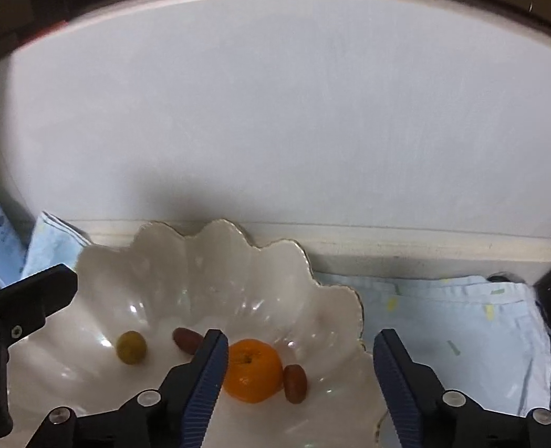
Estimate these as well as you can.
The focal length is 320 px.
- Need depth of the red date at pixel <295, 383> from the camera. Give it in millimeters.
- In camera coordinates, the red date at pixel <295, 383> has a depth of 205mm.
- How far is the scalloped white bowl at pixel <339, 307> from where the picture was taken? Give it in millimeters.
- The camera's distance to the scalloped white bowl at pixel <339, 307> comes out to 212mm.
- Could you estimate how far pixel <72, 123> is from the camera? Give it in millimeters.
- Looking through the camera, pixel <72, 123> is about 220mm away.
